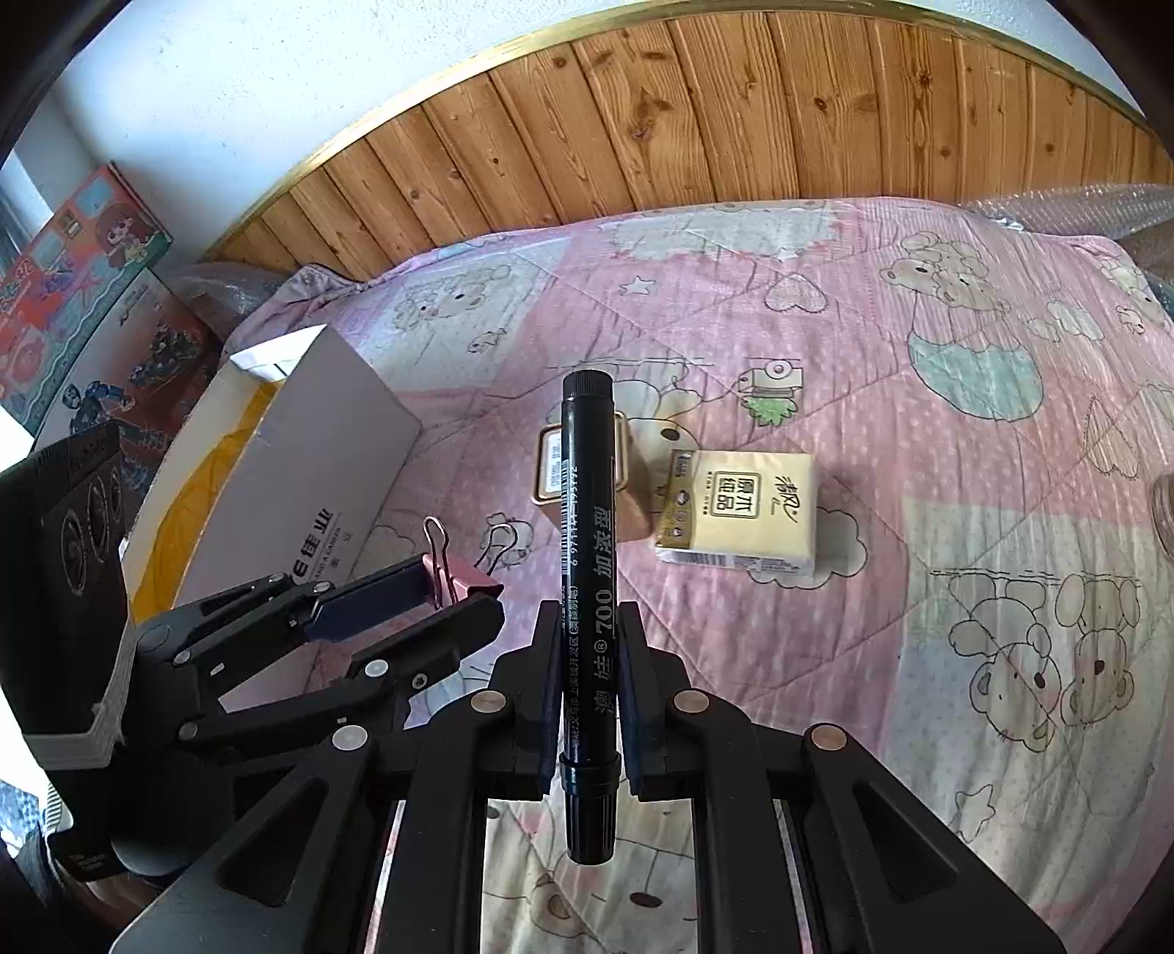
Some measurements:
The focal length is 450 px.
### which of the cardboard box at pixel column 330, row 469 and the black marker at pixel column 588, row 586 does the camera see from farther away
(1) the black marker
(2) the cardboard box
2

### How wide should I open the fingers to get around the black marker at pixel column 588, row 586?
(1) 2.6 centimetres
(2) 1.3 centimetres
2

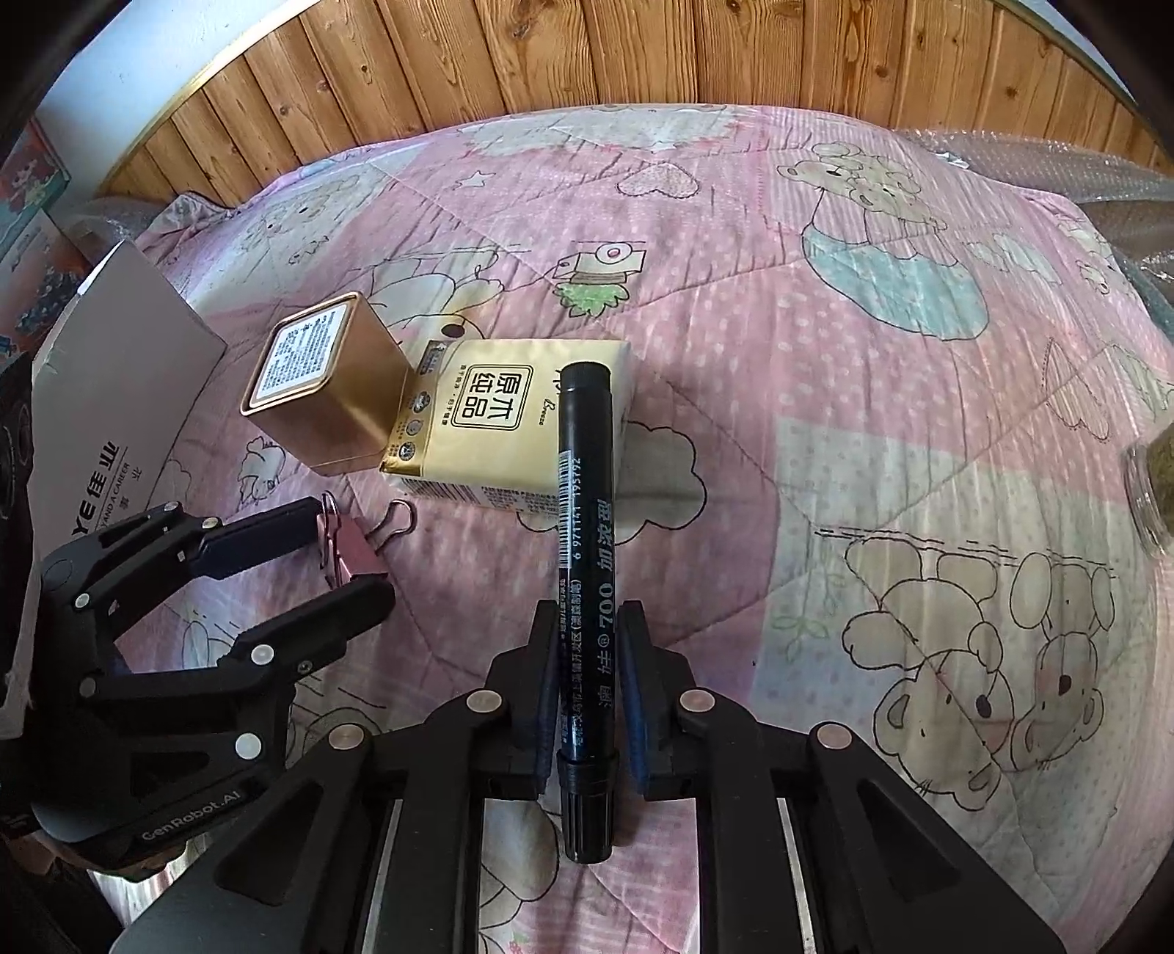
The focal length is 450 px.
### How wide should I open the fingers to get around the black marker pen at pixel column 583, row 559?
1.4 centimetres.

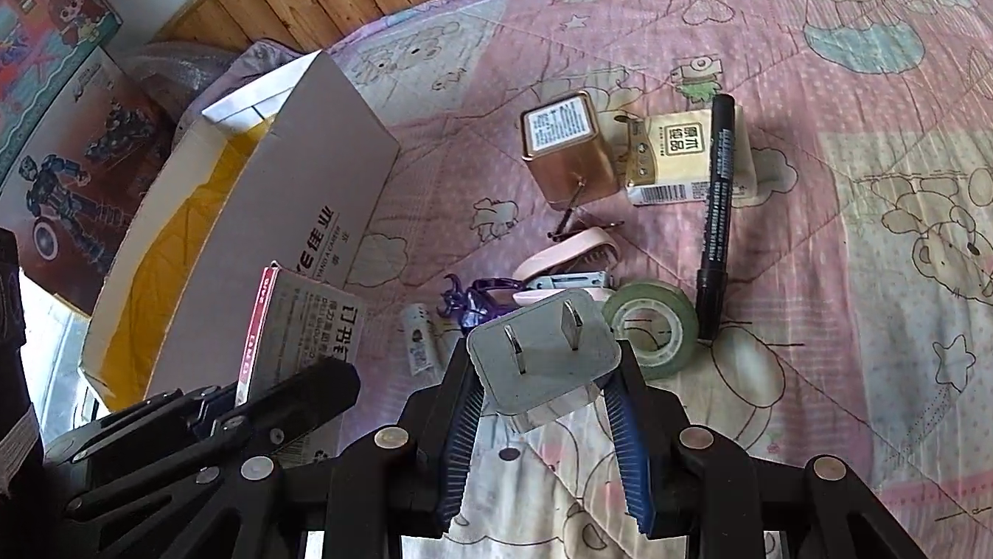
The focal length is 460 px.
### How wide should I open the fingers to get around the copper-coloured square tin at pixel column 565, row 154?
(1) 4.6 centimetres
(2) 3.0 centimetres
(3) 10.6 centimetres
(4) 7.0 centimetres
1

